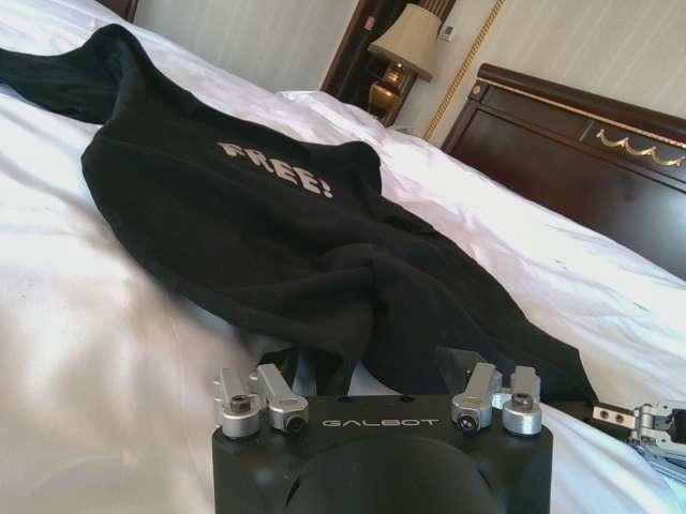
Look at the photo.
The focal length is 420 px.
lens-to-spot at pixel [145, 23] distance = 2.94 metres.
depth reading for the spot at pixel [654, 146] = 1.63 metres.
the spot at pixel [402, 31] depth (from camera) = 2.46 metres.
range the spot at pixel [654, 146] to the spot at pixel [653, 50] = 0.44 metres.
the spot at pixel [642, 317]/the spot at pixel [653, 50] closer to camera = The spot at pixel [642, 317].
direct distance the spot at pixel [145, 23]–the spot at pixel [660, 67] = 3.08 metres.
